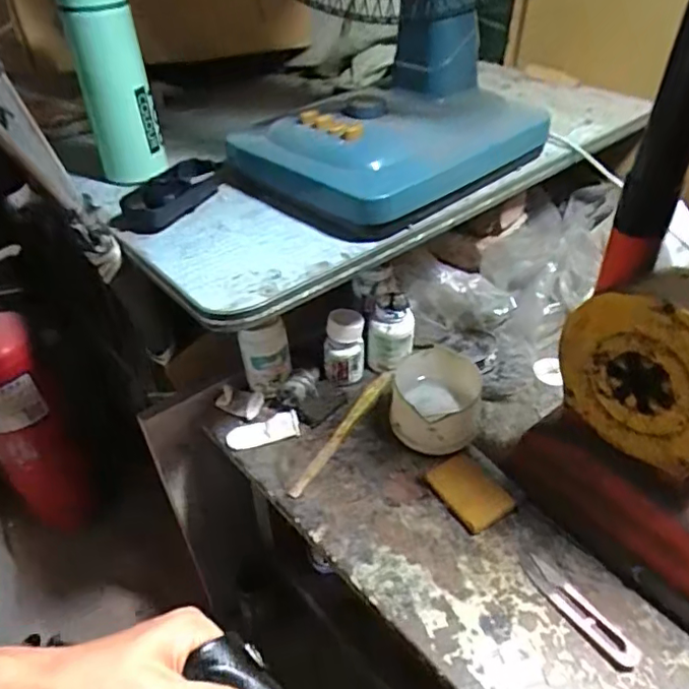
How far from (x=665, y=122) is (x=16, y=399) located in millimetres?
793

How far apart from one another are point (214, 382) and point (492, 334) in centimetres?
31.8

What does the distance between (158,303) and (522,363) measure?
403 mm

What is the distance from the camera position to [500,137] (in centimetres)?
56.0

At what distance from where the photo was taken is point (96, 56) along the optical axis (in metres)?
0.511

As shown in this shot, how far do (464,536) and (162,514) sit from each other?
1.964 feet

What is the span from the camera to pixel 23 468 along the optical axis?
2.771 ft

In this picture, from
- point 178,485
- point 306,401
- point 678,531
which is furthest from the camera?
point 178,485

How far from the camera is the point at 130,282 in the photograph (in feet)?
1.871

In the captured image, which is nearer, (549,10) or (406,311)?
(406,311)

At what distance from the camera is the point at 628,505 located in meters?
0.452

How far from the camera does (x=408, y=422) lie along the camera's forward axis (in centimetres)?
57.0

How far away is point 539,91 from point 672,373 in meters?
0.538

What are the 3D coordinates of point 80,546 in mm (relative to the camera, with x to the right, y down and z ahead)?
(-444, 340, 977)

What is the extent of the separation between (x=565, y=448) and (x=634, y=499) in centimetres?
6.5

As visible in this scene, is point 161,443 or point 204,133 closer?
point 161,443

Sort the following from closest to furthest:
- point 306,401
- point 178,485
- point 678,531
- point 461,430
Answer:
point 678,531
point 461,430
point 306,401
point 178,485

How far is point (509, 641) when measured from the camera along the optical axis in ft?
1.436

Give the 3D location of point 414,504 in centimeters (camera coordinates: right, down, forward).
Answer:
(6.3, 14.6, 52.9)

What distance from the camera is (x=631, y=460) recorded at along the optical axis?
1.446 feet

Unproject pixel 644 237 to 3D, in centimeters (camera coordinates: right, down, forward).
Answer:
(20.5, -7.3, 39.5)

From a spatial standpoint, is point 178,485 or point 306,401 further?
point 178,485

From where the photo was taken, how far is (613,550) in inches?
18.63
